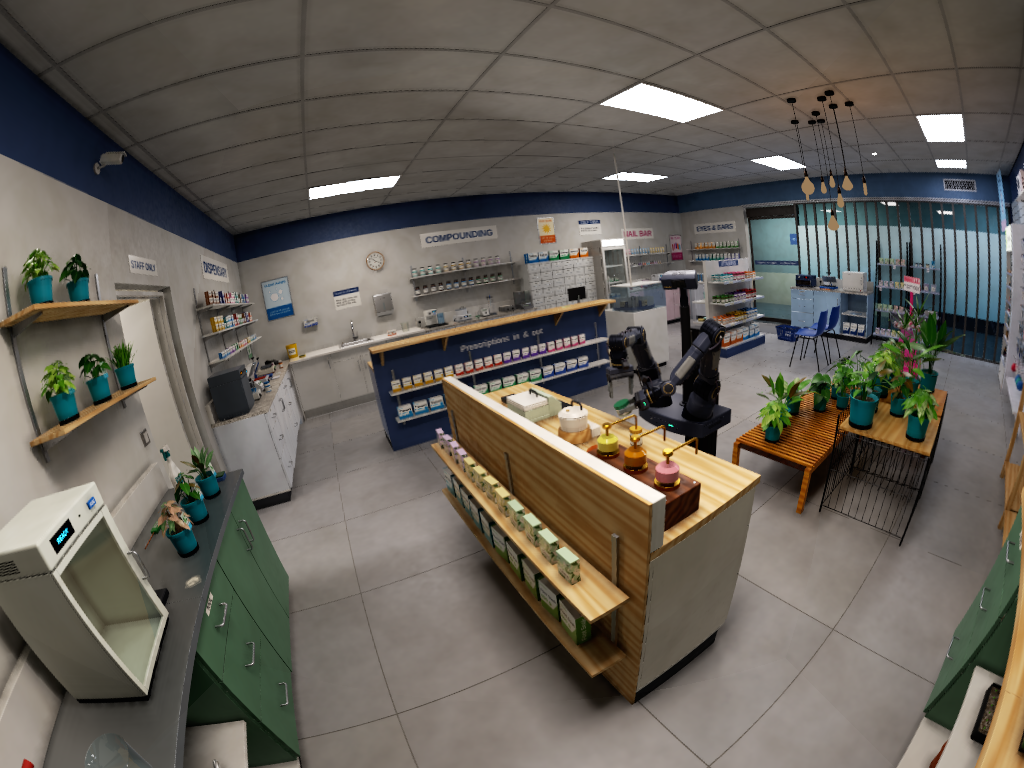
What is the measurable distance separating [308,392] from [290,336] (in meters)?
1.011

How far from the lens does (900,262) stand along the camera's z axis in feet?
14.478

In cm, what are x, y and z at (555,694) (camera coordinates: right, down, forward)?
(18.2, 130.1, 134.5)

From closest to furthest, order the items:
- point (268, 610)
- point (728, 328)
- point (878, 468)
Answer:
1. point (268, 610)
2. point (878, 468)
3. point (728, 328)

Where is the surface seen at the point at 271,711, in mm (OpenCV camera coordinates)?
(-892, 1215, 962)

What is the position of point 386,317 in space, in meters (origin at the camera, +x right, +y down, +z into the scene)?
(-2.029, -1.075, 6.280)

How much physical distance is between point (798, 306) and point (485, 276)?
19.182 feet

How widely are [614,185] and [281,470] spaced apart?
7182 millimetres

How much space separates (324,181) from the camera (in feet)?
12.502

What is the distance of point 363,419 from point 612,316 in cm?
370.2

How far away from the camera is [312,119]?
221.9 cm

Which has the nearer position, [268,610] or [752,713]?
[752,713]

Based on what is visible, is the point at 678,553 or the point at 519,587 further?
the point at 519,587

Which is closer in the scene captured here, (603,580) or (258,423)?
(603,580)

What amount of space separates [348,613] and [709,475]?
1988 millimetres

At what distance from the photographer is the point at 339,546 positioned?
2536 mm

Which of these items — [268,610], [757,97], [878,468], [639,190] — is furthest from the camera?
[639,190]

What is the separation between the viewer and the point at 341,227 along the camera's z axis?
5.642 metres

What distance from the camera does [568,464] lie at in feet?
4.097

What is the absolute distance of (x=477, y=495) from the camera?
70.09 inches

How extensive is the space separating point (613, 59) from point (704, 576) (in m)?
2.915

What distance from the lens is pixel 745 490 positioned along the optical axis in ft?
3.817

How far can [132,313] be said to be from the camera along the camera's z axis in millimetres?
2094
